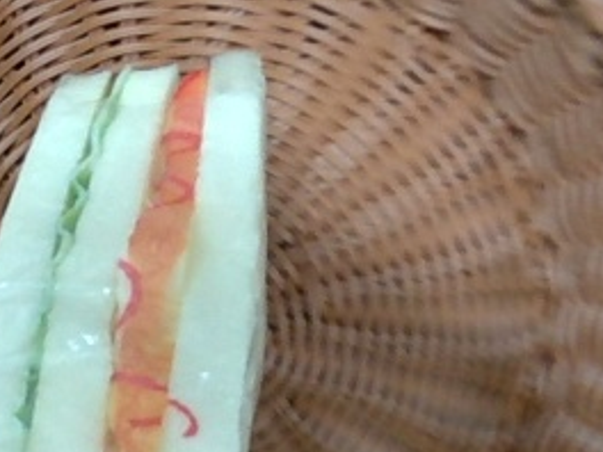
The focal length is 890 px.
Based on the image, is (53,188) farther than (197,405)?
Yes

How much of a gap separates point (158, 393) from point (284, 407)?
0.470 ft

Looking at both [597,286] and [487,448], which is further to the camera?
[487,448]

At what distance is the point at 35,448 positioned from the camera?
135 millimetres

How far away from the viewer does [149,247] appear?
165 mm

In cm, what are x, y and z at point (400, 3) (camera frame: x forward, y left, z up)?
(26.5, -2.6, 6.1)

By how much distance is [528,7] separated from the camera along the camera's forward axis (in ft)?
0.786

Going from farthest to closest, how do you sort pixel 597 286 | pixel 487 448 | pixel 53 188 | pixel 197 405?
pixel 487 448, pixel 597 286, pixel 53 188, pixel 197 405

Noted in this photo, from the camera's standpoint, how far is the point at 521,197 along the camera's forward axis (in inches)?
10.83

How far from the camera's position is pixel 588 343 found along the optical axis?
0.269m

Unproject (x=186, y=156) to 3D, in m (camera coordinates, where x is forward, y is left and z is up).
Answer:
(0.182, 0.024, 0.014)

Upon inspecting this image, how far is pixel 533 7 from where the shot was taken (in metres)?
0.239

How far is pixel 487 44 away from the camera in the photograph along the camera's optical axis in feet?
0.850

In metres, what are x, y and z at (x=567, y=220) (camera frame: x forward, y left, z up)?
(0.270, -0.074, 0.001)

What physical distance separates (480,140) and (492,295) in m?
0.046

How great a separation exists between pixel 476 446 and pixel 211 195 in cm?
15.1

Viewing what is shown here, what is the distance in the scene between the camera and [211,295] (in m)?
0.161

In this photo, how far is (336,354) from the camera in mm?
282

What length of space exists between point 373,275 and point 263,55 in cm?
7.3

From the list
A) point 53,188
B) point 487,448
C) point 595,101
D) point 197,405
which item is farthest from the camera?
point 487,448

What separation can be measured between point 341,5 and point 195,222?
11.8cm

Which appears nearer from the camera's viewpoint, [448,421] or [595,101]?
[595,101]

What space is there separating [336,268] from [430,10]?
7.7cm
